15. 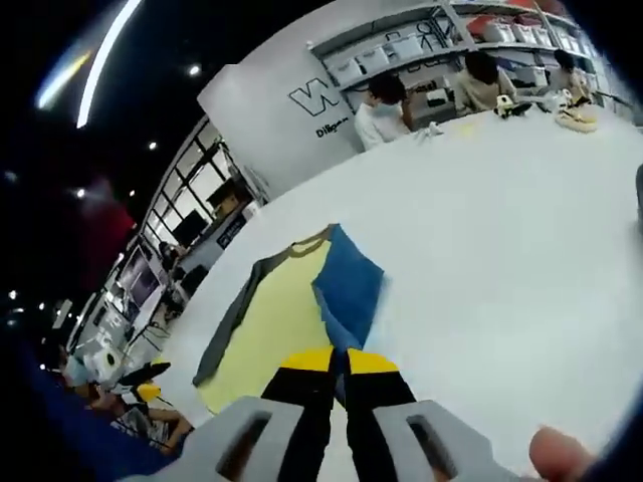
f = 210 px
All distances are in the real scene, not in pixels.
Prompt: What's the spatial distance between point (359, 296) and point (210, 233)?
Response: Somewhere around 262 cm.

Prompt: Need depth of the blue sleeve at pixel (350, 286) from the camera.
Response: It's 32 cm away.

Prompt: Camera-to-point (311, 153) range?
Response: It's roughly 264 cm from the lens.

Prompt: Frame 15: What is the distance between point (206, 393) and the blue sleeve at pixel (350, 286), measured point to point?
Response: approx 37 cm

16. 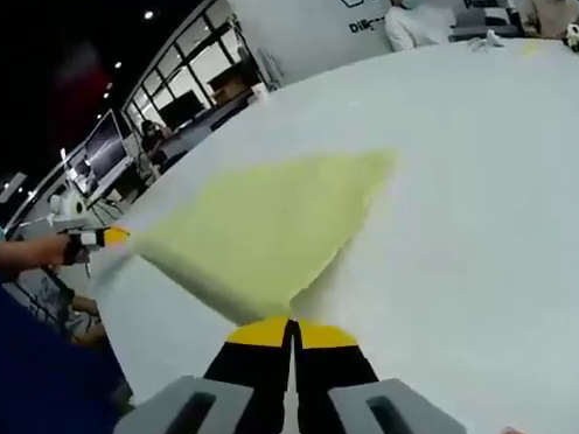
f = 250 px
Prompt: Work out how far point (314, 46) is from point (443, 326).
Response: My estimate is 301 cm.

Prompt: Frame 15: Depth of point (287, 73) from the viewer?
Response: I'd say 194 cm.

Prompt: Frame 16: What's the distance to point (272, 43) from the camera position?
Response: Somewhere near 241 cm.

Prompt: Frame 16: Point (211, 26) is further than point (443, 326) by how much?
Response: Roughly 295 cm.

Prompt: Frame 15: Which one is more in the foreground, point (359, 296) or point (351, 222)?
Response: That's point (359, 296).

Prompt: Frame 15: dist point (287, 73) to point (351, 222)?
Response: My estimate is 269 cm.

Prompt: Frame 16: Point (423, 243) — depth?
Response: It's 16 cm away.

